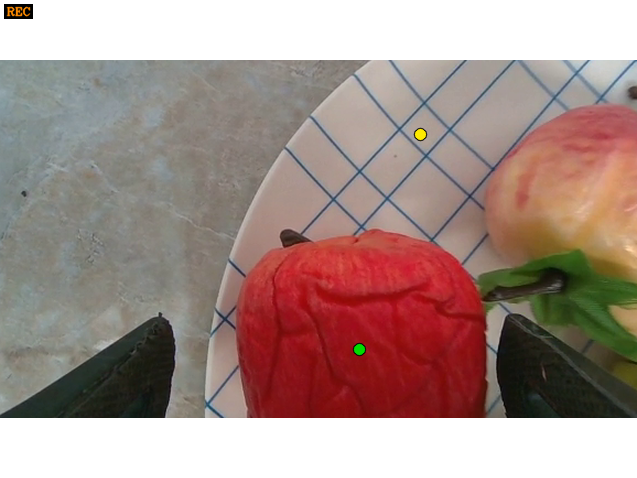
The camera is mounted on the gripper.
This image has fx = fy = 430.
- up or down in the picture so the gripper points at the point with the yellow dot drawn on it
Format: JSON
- {"estimate": "up"}
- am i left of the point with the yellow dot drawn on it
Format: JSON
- {"estimate": true}
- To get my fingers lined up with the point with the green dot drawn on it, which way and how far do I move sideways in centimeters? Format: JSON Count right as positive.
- {"right_cm": 0.4}
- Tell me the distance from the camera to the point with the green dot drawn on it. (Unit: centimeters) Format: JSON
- {"estimate_cm": 7.8}
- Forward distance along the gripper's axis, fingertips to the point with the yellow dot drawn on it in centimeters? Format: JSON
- {"estimate_cm": 6.6}
